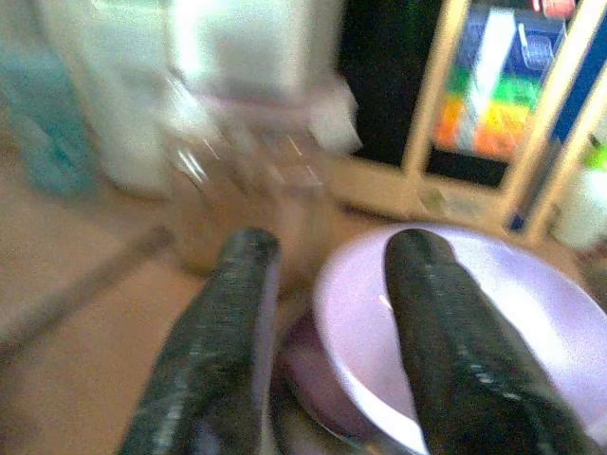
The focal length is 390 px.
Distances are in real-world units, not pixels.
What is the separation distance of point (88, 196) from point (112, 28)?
0.552 ft

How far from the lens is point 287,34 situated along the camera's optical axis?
20.1cm

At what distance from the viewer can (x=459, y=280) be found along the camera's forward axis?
74mm

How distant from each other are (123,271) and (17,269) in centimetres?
8.2

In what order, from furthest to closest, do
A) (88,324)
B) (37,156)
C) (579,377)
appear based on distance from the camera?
(37,156) > (88,324) > (579,377)

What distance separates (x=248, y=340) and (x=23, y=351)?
255mm

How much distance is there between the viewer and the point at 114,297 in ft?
0.932

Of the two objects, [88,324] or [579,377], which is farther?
[88,324]

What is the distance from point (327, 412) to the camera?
20.5 cm

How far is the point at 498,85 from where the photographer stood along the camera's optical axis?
0.980 feet

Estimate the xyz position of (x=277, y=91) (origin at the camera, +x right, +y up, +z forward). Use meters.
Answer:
(-0.017, 0.075, 0.215)

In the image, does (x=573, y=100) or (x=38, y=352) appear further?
(x=573, y=100)

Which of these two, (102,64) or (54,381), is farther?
(102,64)

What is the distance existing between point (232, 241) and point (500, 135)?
0.295 meters

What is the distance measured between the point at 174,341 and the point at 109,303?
251 mm

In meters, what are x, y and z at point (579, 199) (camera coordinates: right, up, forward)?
(0.273, 0.024, 0.382)

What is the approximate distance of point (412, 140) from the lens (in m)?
0.339

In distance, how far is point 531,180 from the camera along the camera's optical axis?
0.327 m

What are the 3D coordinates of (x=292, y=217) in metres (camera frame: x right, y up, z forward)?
(-0.011, 0.004, 0.257)

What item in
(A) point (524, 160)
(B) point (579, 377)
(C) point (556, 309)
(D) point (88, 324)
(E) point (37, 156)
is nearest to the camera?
(B) point (579, 377)

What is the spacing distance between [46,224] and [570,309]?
0.420 metres

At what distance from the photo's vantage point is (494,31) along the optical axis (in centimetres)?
28.3

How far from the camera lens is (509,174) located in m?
0.329
